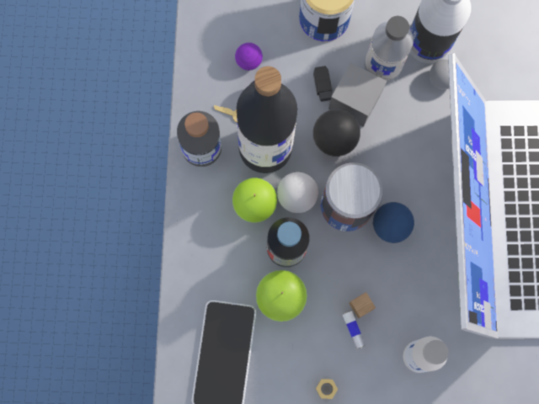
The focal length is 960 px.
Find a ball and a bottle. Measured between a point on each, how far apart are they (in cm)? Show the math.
Ball: pixel (297, 192), depth ≈ 130.4 cm
Bottle: pixel (266, 122), depth ≈ 115.9 cm
Difference in the image plane ≈ 9.3 cm
Depth difference = 130.4 - 115.9 = 14.5 cm
Distance = √(difference in the image plane² + depth difference²) = √(9.3² + 14.5²) = 17.2 cm
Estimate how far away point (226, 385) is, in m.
1.298
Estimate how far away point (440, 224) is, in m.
1.355
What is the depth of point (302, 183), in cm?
130.7
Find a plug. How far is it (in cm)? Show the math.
Pixel: (322, 83)
Edge pixels: (319, 66), (326, 100)
Apparent size = √((326 - 319)² + (100 - 66)²) = 35 px
Real size ≈ 5.0 cm
Distance = focal length · real size / apparent size = 960 · 5.0 / 35 = 137.1 cm
